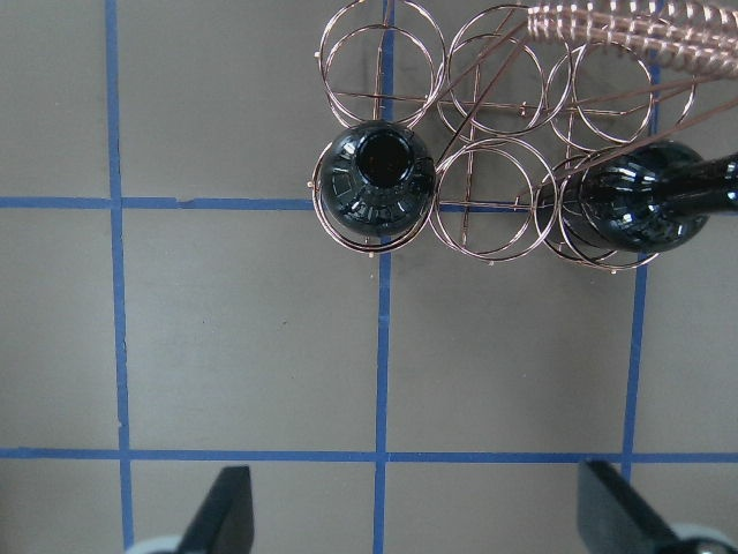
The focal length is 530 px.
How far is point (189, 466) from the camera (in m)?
0.51
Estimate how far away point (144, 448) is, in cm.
50.9
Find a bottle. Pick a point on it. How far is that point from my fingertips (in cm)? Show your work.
Where the fingertips would meet: pixel (411, 474), depth ≈ 16.0 cm
Bottle: pixel (377, 172), depth ≈ 23.0 cm
Ahead = object depth - fingertip depth = 23.0 - 16.0 = 7.0 cm
Right of the fingertips ≈ -1.0 cm
Down from the fingertips ≈ -10.4 cm
Total distance = sqrt(ahead^2 + right^2 + down^2) = sqrt(7.0^2 + (-1.0)^2 + (-10.4)^2) = 12.6 cm
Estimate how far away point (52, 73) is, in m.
0.47
